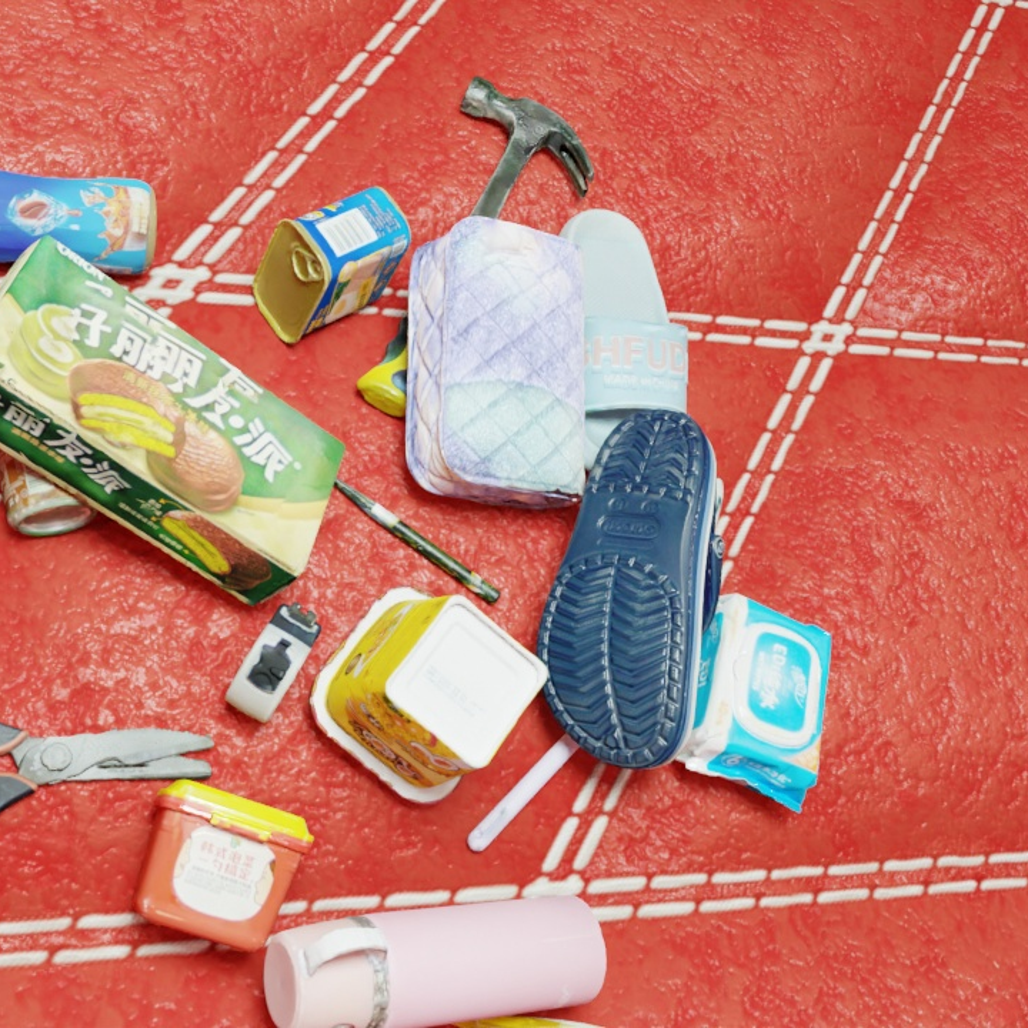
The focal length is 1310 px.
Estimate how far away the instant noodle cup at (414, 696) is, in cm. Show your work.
Edges: (489, 618), (364, 766)
Actual size across the line of sight ≈ 11.9 cm
Apparent size = √((489 - 364)² + (766 - 618)²) = 194 px
Depth = focal length · actual size / apparent size = 1310 · 11.9 / 194 = 80.4 cm
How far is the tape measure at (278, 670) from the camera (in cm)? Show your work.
Edges: (304, 610), (243, 713)
Actual size across the line of sight ≈ 7.5 cm
Apparent size = √((304 - 243)² + (713 - 610)²) = 120 px
Depth = focal length · actual size / apparent size = 1310 · 7.5 / 120 = 81.9 cm
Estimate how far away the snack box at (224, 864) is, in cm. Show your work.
Edges: (157, 797), (310, 849)
Actual size across the line of sight ≈ 9.3 cm
Apparent size = √((310 - 157)² + (849 - 797)²) = 162 px
Depth = focal length · actual size / apparent size = 1310 · 9.3 / 162 = 75.2 cm
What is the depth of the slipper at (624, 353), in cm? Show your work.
Edges: (568, 221), (593, 465)
Actual size across the line of sight ≈ 18.8 cm
Apparent size = √((593 - 568)² + (465 - 221)²) = 245 px
Depth = focal length · actual size / apparent size = 1310 · 18.8 / 245 = 100.5 cm
